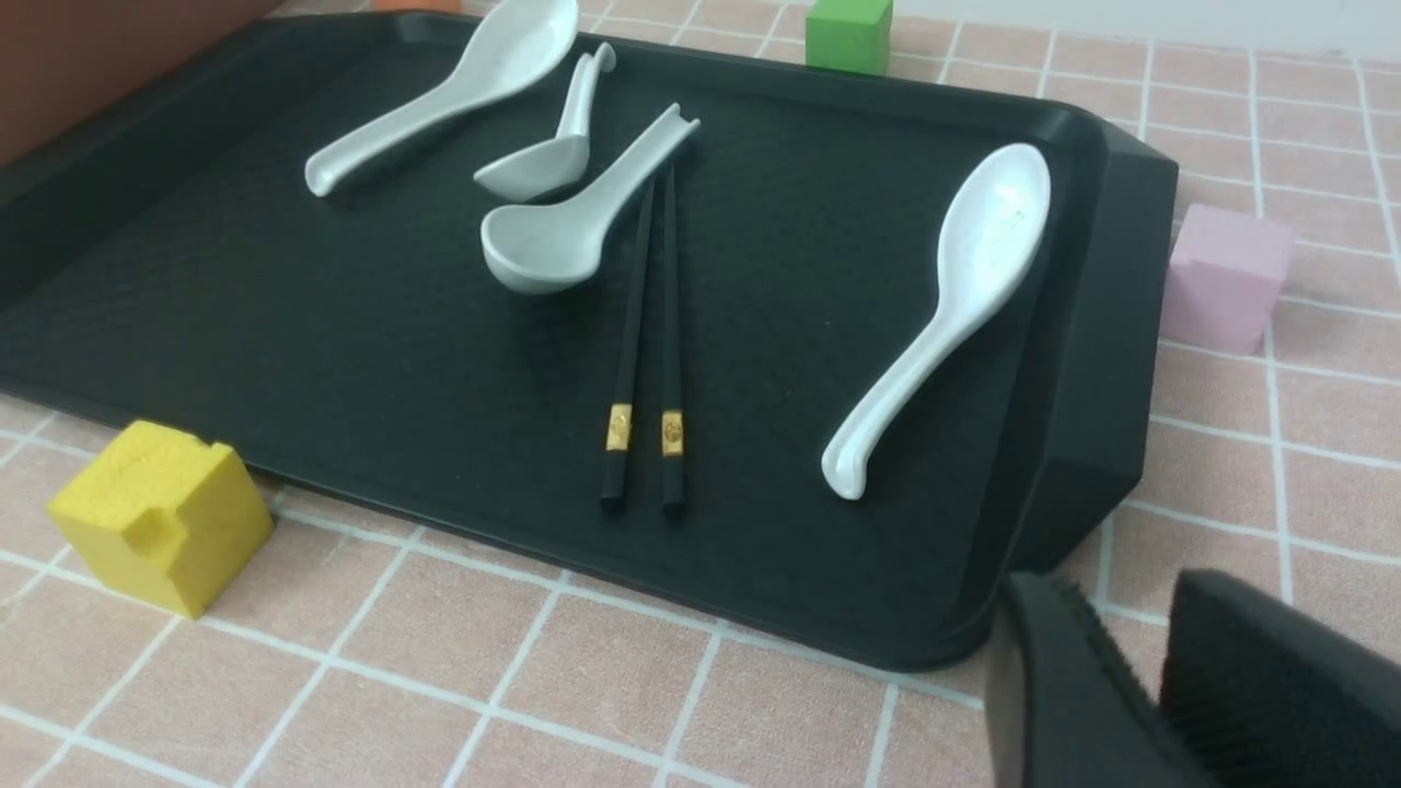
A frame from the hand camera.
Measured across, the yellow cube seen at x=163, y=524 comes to 5.4 centimeters.
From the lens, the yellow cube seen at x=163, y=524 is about 26.6 centimeters away.
